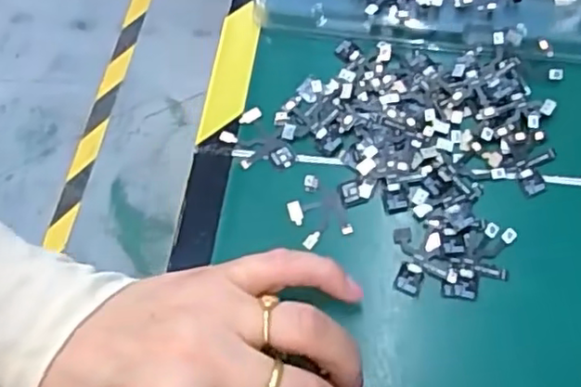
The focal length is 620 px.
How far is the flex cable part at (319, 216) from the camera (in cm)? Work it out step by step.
Edges: (312, 173), (312, 250)
Physical size ≈ 3.5 cm
Apparent size = 250 − 173 = 77 px
Distance = focal length × physical size ÷ apparent size = 620 × 3.5 ÷ 77 = 28.2 cm
